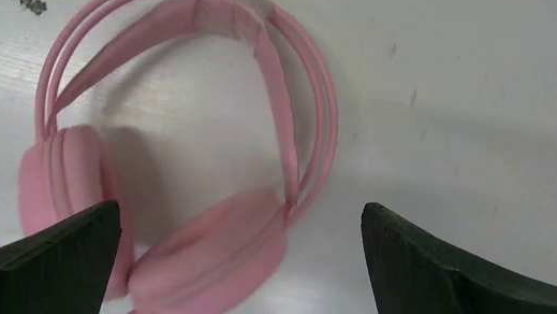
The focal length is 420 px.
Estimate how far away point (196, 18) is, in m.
0.275
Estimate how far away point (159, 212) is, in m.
0.311
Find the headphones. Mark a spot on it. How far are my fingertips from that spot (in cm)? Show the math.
Where the fingertips would meet: at (238, 210), depth ≈ 14.9 cm
Headphones: at (214, 261), depth ≈ 21.5 cm
Forward = object depth - fingertip depth = 21.5 - 14.9 = 6.6 cm
Right of the fingertips ≈ -1.5 cm
Down from the fingertips ≈ 3.5 cm
Distance = sqrt(forward^2 + right^2 + down^2) = sqrt(6.6^2 + (-1.5)^2 + 3.5^2) = 7.6 cm
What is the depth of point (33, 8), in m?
0.294
